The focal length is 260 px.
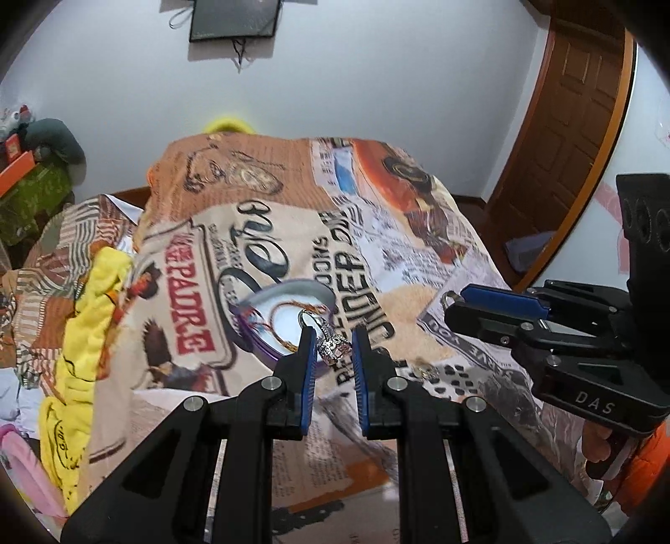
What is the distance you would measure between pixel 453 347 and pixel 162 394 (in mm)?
287

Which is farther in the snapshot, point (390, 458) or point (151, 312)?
point (151, 312)

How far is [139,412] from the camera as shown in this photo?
0.148 metres

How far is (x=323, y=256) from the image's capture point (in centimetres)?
33.9

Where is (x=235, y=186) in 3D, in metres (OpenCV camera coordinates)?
(-0.196, -0.163, 0.460)

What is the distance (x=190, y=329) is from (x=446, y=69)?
1790 millimetres

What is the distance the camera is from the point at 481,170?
182.5cm

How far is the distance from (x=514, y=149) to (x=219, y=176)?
2.191 m

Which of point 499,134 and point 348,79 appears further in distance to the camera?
point 499,134

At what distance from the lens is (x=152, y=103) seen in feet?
2.713

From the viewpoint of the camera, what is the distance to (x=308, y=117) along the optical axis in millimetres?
1204

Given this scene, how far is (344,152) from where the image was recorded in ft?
2.312

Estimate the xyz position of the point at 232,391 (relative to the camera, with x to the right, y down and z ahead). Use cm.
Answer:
(-8.9, 10.5, 19.1)

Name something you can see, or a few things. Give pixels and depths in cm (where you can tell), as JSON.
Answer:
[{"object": "yellow cloth", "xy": [80, 356]}, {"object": "jewelled silver ring", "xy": [329, 339]}, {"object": "wooden door", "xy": [573, 126]}, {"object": "purple heart-shaped tin", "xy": [262, 335], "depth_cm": 21.9}]

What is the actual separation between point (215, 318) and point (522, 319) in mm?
262

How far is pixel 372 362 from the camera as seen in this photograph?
0.307 ft

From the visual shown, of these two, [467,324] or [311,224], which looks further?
[311,224]

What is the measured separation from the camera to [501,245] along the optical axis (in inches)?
65.55
